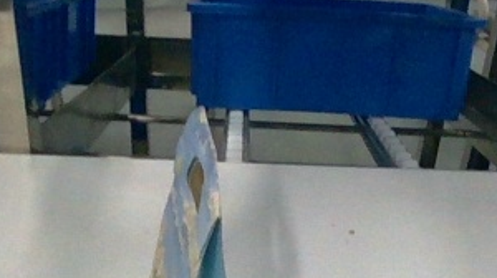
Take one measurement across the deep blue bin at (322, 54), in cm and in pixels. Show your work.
Real size ≈ 43.7 cm
Edge pixels: (192, 48), (468, 62)
Size in pixels = sqrt((468 - 192)^2 + (62 - 48)^2) = 276 px
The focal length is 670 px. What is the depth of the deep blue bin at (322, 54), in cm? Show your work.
Depth = focal length * real size / size in pixels = 670 * 43.7 / 276 = 106.1 cm
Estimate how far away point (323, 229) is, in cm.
58.8
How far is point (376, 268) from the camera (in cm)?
54.6
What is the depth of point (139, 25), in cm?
131.3
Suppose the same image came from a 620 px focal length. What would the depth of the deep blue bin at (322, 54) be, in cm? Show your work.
Depth = focal length * real size / size in pixels = 620 * 43.7 / 276 = 98.2 cm
